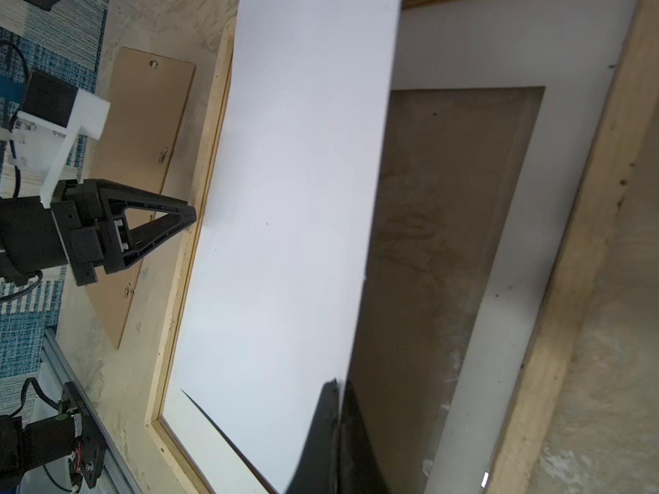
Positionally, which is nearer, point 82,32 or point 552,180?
point 552,180

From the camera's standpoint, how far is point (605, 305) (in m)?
0.128

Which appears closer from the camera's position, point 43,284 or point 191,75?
point 191,75

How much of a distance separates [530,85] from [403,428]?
0.205 m

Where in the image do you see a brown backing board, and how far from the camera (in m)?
(146, 149), 0.421 m

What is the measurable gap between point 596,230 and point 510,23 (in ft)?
0.392

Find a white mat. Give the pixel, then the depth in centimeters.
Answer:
[523,299], 14.6 centimeters

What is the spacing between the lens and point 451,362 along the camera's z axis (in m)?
0.165

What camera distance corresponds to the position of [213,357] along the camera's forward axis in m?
0.246

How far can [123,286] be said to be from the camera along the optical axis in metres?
0.435

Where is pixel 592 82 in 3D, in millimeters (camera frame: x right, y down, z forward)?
(132, -77, 134)

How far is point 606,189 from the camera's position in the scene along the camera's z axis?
0.121m

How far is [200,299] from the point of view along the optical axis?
0.283 m

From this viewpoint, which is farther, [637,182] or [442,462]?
[442,462]

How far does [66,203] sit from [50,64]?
644 millimetres

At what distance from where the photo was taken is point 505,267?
151 mm

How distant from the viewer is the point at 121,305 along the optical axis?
0.435m

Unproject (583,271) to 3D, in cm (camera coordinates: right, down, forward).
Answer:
(12.0, 1.1, 12.8)

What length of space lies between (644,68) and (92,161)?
0.769 meters
